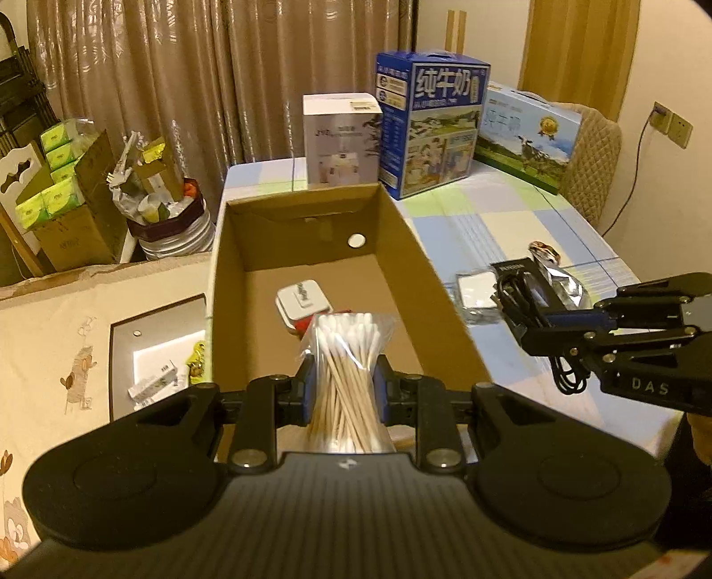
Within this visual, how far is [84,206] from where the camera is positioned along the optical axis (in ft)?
2.504

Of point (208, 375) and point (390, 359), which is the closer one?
point (208, 375)

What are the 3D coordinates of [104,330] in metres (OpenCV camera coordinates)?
(-0.662, 0.131, 0.724)

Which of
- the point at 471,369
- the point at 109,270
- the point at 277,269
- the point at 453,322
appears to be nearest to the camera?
the point at 471,369

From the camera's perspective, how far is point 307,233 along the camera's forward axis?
46.6 cm

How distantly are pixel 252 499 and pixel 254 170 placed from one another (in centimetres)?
75.8

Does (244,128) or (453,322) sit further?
(244,128)

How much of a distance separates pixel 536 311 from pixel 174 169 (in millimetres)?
1157

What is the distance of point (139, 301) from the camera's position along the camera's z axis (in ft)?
2.600

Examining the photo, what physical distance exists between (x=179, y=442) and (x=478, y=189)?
0.746m

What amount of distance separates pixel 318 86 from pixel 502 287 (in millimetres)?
1520

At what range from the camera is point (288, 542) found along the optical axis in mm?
39

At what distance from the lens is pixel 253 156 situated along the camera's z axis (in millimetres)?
1508

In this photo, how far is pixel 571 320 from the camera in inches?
6.60

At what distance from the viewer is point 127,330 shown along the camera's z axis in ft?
2.071

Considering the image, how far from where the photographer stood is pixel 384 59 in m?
0.481

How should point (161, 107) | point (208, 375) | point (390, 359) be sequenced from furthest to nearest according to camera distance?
point (161, 107)
point (390, 359)
point (208, 375)

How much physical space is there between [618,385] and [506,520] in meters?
0.133

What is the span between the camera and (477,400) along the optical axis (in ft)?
0.280

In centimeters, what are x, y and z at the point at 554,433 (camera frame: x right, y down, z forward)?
(4.8, 3.5, 6.0)

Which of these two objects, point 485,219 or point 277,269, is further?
point 485,219

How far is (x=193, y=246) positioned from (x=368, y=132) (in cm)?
80.3

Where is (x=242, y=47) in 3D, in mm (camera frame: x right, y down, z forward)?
(-458, -1021, 1132)
